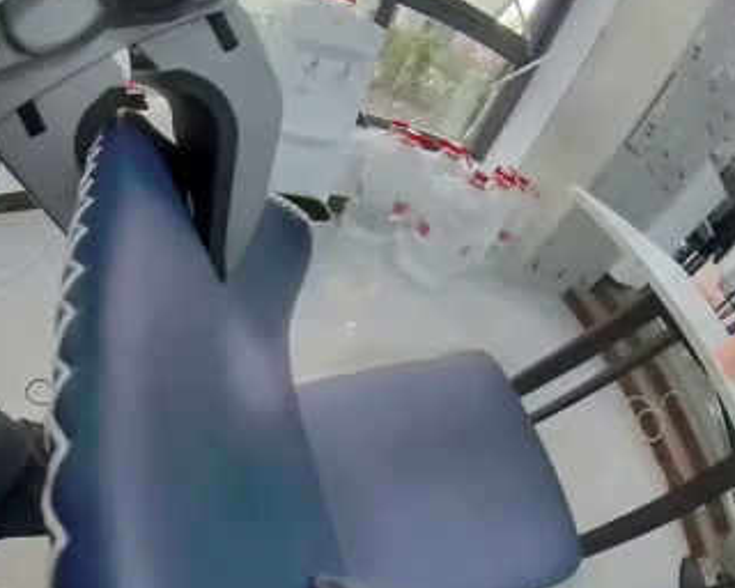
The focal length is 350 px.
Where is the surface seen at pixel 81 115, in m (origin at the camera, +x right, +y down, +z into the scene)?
(-0.088, -0.068, 0.092)

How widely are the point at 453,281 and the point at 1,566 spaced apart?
2.020 meters

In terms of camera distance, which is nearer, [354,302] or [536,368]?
[536,368]

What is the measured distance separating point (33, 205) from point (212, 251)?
157.1cm

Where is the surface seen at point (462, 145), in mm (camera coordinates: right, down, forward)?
(610, -931, 2296)

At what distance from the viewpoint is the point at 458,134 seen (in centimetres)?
227.2

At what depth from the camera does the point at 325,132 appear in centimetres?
121.7

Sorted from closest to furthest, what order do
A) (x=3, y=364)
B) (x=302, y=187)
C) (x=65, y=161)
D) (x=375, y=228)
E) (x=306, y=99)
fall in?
(x=65, y=161)
(x=3, y=364)
(x=306, y=99)
(x=302, y=187)
(x=375, y=228)

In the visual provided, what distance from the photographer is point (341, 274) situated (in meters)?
1.481

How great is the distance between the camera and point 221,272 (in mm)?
157

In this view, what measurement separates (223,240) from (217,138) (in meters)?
0.043

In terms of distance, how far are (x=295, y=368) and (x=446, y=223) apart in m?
0.874

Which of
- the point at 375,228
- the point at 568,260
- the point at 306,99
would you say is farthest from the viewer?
the point at 568,260

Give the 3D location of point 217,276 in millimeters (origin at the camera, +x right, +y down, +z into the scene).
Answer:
(-67, -11, 153)

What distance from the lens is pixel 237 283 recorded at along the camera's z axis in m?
0.170

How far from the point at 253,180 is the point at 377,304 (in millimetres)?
1307

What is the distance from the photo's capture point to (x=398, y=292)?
1.557 m

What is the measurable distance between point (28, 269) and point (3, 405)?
1.760 feet

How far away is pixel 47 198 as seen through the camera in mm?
95

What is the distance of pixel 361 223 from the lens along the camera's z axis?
167.0 cm

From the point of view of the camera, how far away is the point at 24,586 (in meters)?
0.297

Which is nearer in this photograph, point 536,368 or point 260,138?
point 260,138
